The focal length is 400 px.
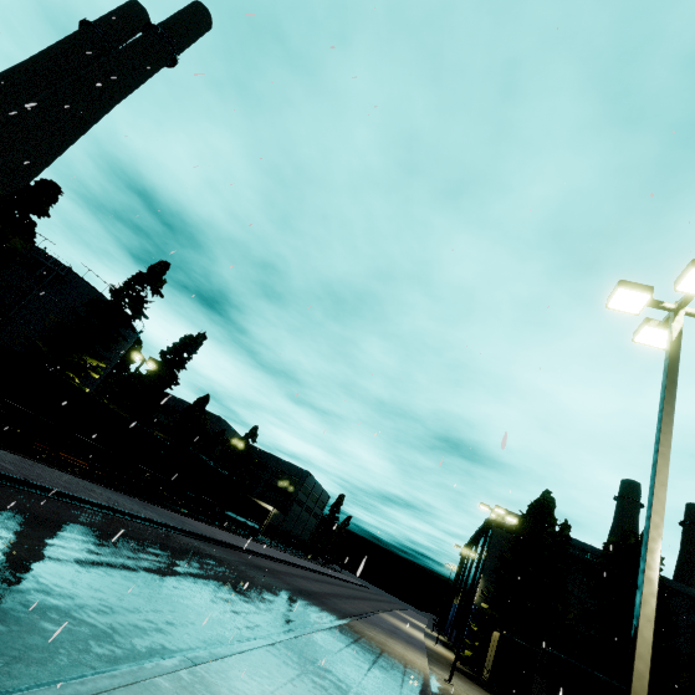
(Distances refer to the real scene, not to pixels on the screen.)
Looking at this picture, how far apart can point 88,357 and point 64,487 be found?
20561 millimetres

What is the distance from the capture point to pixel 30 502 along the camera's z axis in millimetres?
14137

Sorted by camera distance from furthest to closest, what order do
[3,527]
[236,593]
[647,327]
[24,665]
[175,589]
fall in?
[236,593] > [175,589] > [3,527] > [647,327] > [24,665]

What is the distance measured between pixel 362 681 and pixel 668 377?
1240 centimetres

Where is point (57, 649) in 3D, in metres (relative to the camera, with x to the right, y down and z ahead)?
(-4.53, 4.75, 6.30)

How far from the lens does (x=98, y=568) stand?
11016mm

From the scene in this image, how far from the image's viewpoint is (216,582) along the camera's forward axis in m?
17.0

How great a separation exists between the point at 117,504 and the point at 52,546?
40.7ft

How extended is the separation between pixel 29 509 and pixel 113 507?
7433mm

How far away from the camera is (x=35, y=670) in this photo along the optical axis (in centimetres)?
555

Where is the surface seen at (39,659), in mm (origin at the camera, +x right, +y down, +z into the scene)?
(-4451, 4529, 5828)

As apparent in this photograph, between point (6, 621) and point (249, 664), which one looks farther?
point (249, 664)

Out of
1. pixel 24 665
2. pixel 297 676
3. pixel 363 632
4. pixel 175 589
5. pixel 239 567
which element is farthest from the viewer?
pixel 239 567

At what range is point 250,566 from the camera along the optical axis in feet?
90.8

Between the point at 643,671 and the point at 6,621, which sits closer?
the point at 643,671

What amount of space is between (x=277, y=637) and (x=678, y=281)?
14.1 meters

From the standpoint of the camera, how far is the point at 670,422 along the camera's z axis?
21.8ft

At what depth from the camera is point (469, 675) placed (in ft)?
98.8

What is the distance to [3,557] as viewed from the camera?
861 centimetres

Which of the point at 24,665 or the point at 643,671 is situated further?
the point at 24,665

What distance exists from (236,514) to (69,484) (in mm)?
29529

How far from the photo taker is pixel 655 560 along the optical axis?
18.5ft

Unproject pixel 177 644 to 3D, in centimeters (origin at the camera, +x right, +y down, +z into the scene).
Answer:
(-372, 654, 874)
